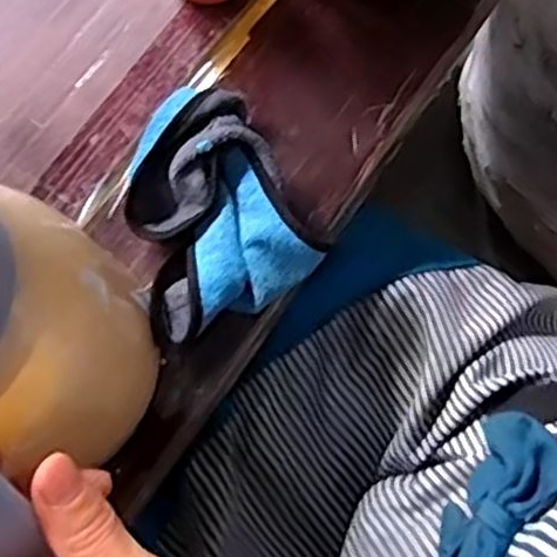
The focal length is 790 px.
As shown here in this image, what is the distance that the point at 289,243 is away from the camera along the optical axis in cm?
45.5

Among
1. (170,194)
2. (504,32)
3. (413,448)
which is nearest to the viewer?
(170,194)

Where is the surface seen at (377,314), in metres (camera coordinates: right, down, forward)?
(0.066, 0.023, 0.536)

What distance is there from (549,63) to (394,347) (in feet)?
0.994

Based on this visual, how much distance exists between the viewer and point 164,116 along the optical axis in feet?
1.590

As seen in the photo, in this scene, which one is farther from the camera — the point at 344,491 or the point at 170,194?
the point at 344,491

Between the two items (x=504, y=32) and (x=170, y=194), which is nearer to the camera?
(x=170, y=194)

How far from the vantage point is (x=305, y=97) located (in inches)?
20.23

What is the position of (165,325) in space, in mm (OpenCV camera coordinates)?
(-64, 25, 460)

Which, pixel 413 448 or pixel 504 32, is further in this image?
pixel 504 32

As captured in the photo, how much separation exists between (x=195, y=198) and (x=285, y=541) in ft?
0.741

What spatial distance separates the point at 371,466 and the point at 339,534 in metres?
0.046

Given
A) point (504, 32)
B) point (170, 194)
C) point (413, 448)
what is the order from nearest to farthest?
point (170, 194), point (413, 448), point (504, 32)

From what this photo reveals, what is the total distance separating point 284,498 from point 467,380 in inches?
5.53

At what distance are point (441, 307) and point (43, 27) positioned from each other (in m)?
0.332

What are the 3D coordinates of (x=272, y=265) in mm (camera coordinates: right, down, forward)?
(-3, -9, 465)

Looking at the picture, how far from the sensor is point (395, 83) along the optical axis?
0.522m

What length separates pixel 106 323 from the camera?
39.8cm

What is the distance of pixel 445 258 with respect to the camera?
55.3 centimetres

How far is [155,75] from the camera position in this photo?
1.698 feet

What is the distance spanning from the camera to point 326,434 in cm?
54.6

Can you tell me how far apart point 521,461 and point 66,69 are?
37.1 centimetres

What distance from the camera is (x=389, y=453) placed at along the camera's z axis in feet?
1.784
